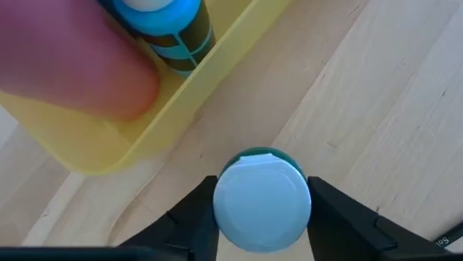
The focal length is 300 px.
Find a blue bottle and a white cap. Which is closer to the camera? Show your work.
Blue bottle: at (158, 11), depth ≈ 10.7 cm
White cap: at (262, 202), depth ≈ 8.1 cm
Compare the depths: 8.1 < 10.7
Answer: white cap
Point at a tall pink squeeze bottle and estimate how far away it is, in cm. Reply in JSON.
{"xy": [38, 44], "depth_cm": 8.5}
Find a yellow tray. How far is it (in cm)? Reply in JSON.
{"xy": [212, 62], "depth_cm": 12.6}
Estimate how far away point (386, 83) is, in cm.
17.9
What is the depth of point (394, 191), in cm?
17.5
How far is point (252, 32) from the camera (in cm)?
16.2
